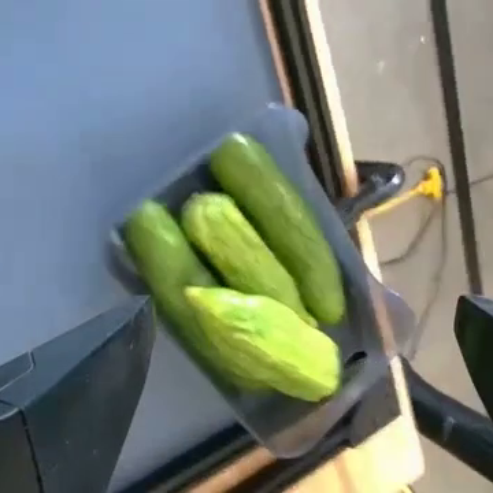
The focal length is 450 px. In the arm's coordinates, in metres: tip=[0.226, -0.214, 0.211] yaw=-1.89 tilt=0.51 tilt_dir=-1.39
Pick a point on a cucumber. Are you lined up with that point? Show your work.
Cucumber: at (247, 173)
Where the gripper would land: (168, 245)
Gap right in the picture ≈ 0.048 m
Gap up in the picture ≈ 0.043 m
Picture right, in the arm's axes = (cos(yaw), sin(yaw)) = (cos(-1.89), sin(-1.89)) = (-0.314, -0.949)
Picture up, in the arm's axes = (-sin(yaw), cos(yaw)) = (0.949, -0.314)
Move = gap right × picture right + gap up × picture up = 0.048 × (-0.314, -0.949) + 0.043 × (0.949, -0.314) = (0.026, -0.059) m
Target = tip + move = (0.226, -0.214) + (0.026, -0.059) = (0.252, -0.273) m
Distance to move = √(0.026² + (-0.059)²) = 0.064 m
Lined up (within 0.02 m)? 0.064 ≥ 0.02, so no
